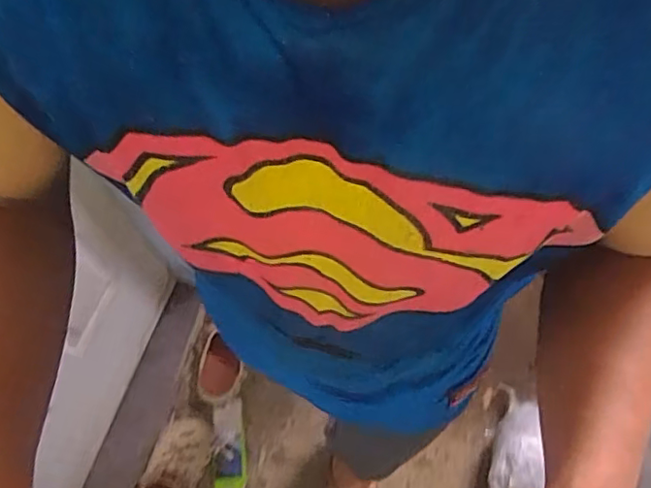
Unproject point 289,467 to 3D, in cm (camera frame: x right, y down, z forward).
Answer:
(-8.2, 51.0, 134.9)

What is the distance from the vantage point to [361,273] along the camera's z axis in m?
0.38

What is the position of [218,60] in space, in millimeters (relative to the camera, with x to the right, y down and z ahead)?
(-45, -78, 246)

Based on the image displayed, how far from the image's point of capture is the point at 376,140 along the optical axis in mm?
268

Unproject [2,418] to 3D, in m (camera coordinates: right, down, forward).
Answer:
(-0.203, 0.110, 0.367)

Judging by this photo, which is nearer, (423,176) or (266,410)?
(423,176)

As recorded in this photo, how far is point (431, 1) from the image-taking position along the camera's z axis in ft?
0.69

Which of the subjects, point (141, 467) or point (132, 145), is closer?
point (132, 145)

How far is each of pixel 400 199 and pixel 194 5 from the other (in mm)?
133

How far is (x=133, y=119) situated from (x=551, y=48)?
18.8cm

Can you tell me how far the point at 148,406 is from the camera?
1.38 m

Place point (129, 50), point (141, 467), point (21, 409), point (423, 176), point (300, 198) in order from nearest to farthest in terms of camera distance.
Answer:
1. point (129, 50)
2. point (423, 176)
3. point (300, 198)
4. point (21, 409)
5. point (141, 467)

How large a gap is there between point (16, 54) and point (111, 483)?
1226mm

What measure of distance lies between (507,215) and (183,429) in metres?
1.20

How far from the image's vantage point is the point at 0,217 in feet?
1.32

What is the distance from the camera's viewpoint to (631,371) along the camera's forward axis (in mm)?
358

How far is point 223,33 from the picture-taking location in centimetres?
23.5

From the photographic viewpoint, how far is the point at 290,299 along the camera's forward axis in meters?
0.44

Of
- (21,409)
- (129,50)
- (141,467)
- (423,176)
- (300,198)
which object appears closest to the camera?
(129,50)

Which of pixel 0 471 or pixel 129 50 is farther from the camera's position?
pixel 0 471

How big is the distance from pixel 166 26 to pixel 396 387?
1.521 feet

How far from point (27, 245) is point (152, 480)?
1.05 meters

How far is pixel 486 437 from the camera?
1.33 meters
